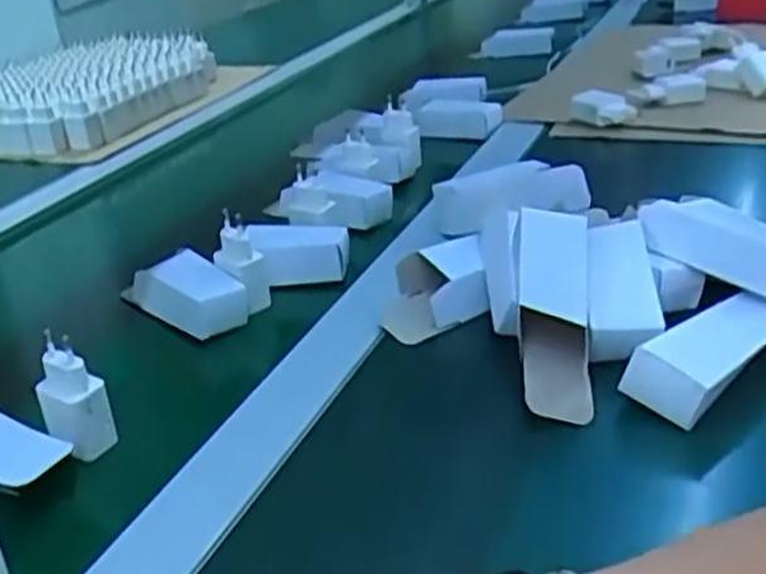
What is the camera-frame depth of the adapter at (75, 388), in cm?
52.2
